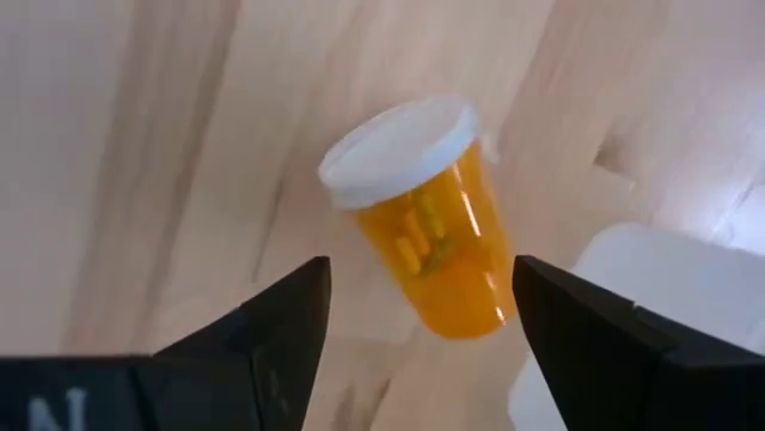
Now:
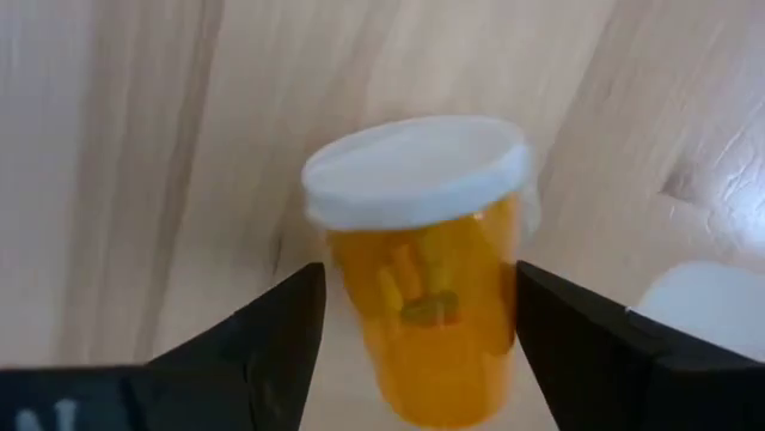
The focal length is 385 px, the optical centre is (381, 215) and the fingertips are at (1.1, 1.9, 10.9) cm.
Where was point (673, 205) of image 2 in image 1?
[605, 175]
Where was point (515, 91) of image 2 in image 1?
[475, 76]
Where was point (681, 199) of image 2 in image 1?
[611, 170]
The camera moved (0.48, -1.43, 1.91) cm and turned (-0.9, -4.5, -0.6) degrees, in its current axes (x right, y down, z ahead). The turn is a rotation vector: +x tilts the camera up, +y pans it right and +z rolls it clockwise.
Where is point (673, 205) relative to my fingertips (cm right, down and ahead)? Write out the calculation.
Same point in image 1: (605, 175)
Lens distortion: small
Without the rotation = (605, 175) rotated by (0.9, 4.5, 0.6) degrees = (648, 169)
Disparity in y = 169 - 205 = -36 px
Pixels from centre = 169 - 215 = -46 px
Depth = (focal length * move down - pixels from centre * move ahead) / disparity = (385 * (-1.43) - (-46) * 1.91) / (-36) = (-550.55 - (-87.86)) / (-36) = -462.69 / (-36) = 12.9 cm
Right of the camera = (x - centre x) * depth / focal length = (673 - 381) * 12.9 / 385 = 9.8 cm
Down from the camera = (y - centre y) * depth / focal length = (205 - 215) * 12.9 / 385 = -0.3 cm
From the fingertips = (right, down, depth) - fingertips = (9.8, -0.3, 12.9) - (1.1, 1.9, 10.9) = (8.7, -2.2, 2.0) cm
Between the fingers? no
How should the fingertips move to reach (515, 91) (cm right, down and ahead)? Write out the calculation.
Same point in image 1: (475, 76)
Lens distortion: small
Without the rotation = (475, 76) rotated by (0.9, 4.5, 0.6) degrees = (510, 67)
Disparity in y = 67 - 91 = -24 px
Pixels from centre = 67 - 215 = -148 px
Depth = (focal length * move down - pixels from centre * move ahead) / disparity = (385 * (-1.43) - (-148) * 1.91) / (-24) = (-550.55 - (-282.68)) / (-24) = -267.87 / (-24) = 11.2 cm
Right of the camera = (x - centre x) * depth / focal length = (515 - 381) * 11.2 / 385 = 3.9 cm
Down from the camera = (y - centre y) * depth / focal length = (91 - 215) * 11.2 / 385 = -3.6 cm
From the fingertips = (right, down, depth) - fingertips = (3.9, -3.6, 11.2) - (1.1, 1.9, 10.9) = (2.8, -5.5, 0.3) cm
Between the fingers? no
